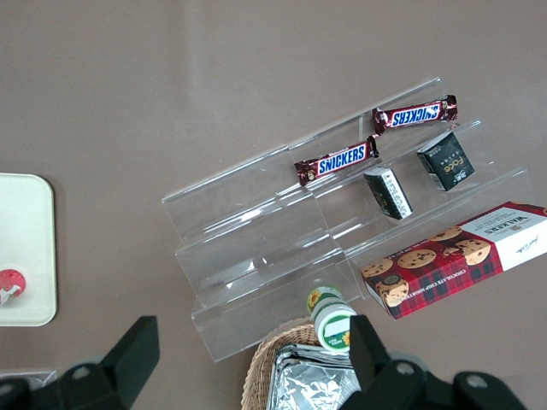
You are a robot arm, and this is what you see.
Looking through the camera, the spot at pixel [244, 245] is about 58.5 centimetres away.
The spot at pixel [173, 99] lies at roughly 55.4 centimetres from the camera.
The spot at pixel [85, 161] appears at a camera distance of 55.6 centimetres.
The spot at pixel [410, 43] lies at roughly 56.8 centimetres from the camera.
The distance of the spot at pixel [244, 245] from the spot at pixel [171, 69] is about 31.2 centimetres.
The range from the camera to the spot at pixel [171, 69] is 54.8 centimetres.
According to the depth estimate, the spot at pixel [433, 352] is 63.1 centimetres from the camera.
